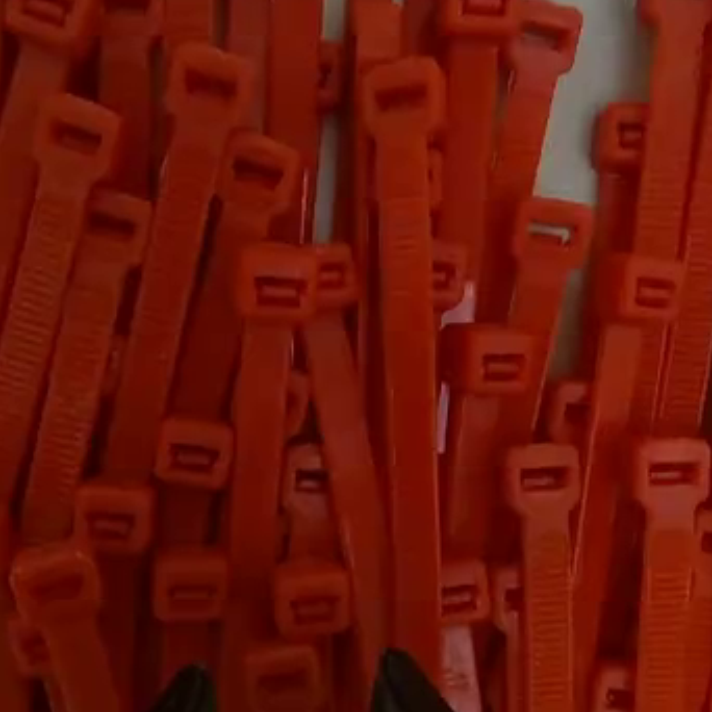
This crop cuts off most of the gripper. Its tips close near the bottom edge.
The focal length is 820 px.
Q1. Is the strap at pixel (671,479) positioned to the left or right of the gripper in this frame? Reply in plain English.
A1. In the photo, the strap at pixel (671,479) is found to the right of the gripper.

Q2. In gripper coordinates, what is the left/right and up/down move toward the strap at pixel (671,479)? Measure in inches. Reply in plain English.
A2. Aligning the claw with the strap at pixel (671,479) in the gripper's frame takes 1.8 in right and 0.8 in up.

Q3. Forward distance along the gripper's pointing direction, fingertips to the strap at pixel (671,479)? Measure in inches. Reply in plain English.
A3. Depth-wise, along the approach, the strap at pixel (671,479) lies in front of the fingers by 0.6 in.

